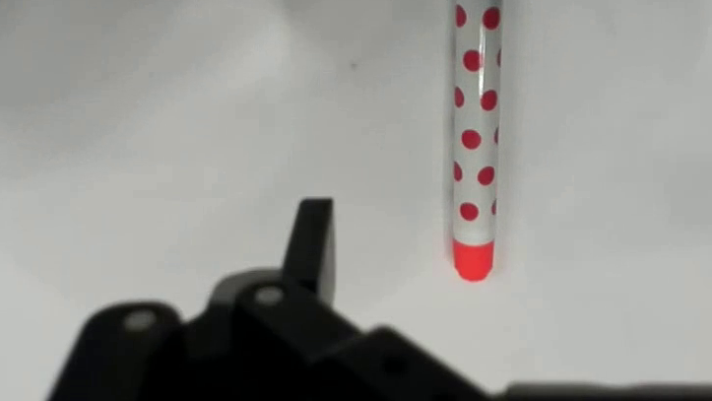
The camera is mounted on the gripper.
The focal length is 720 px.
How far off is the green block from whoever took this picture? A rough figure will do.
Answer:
The camera can't see the green block from here.
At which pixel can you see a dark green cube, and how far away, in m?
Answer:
The camera can't see the dark green cube from here.
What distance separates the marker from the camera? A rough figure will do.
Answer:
0.28 meters
